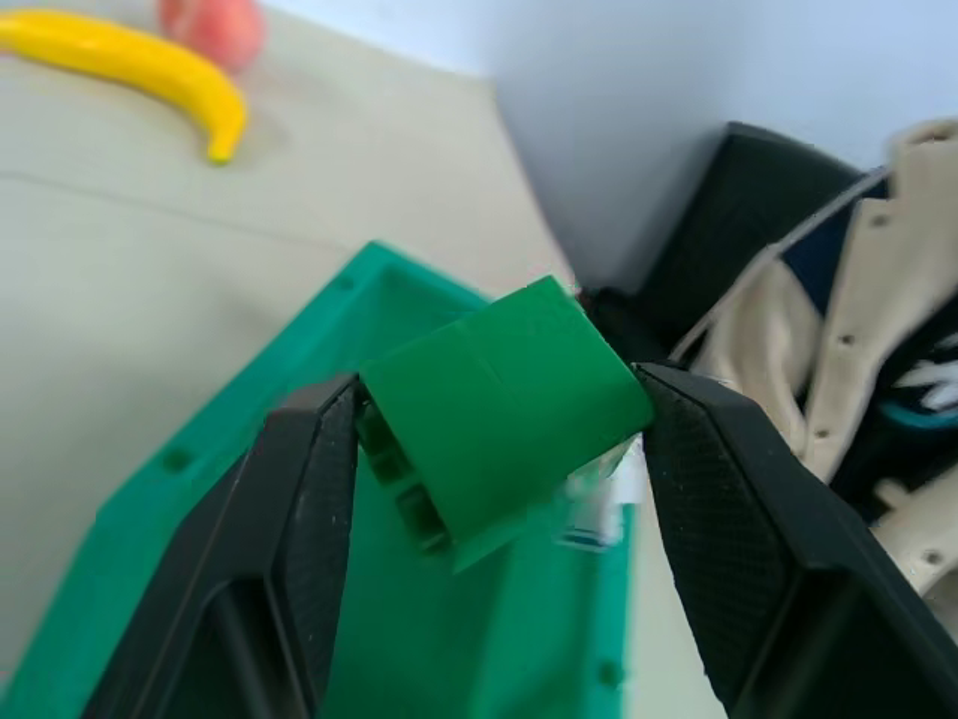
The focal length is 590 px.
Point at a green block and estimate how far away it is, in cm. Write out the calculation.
Position in the image: (494, 402)
Edges: (417, 465), (621, 362)
Size in pixels = √((621 - 417)² + (465 - 362)²) = 229 px
Real size ≈ 4.0 cm
Distance = focal length · real size / size in pixels = 590 · 4.0 / 229 = 10.3 cm
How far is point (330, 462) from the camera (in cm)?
8.0
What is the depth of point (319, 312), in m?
0.18
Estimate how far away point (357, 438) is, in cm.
9.9
